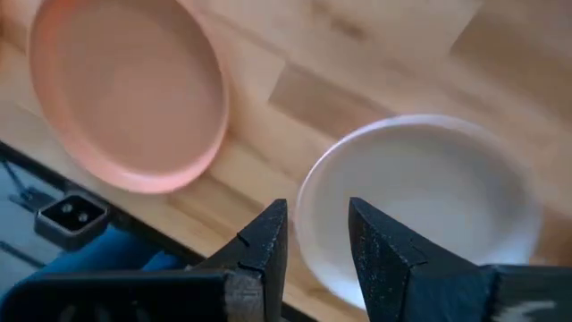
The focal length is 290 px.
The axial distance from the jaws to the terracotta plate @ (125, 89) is 6.8 in.
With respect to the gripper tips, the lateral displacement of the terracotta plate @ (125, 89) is 6.4 in to the left.
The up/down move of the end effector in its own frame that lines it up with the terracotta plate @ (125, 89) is 1.0 in up.
